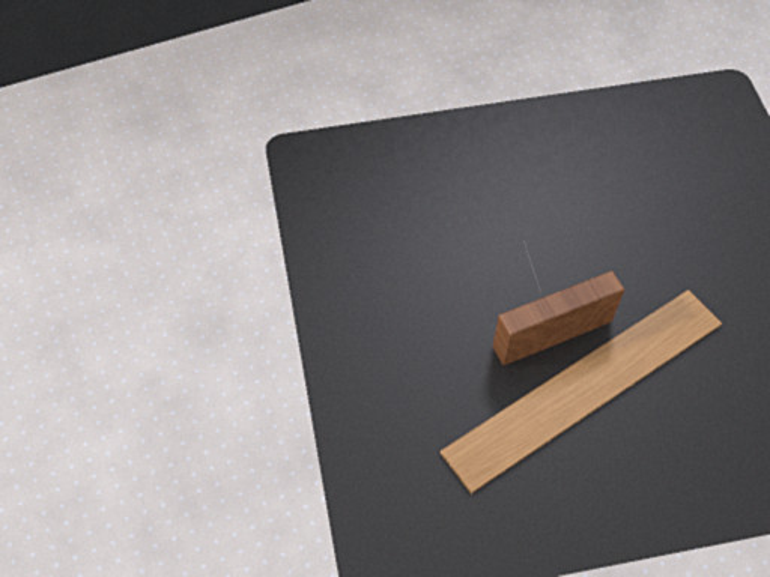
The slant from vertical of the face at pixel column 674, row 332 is 90 degrees.
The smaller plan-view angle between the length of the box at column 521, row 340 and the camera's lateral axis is 24 degrees.
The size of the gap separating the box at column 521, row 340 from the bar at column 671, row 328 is 1.1 cm.
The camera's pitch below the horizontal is 58 degrees.
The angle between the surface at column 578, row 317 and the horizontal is 90 degrees.
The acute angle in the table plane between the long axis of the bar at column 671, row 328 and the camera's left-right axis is 34 degrees.
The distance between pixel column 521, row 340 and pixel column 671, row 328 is 10.9 cm.
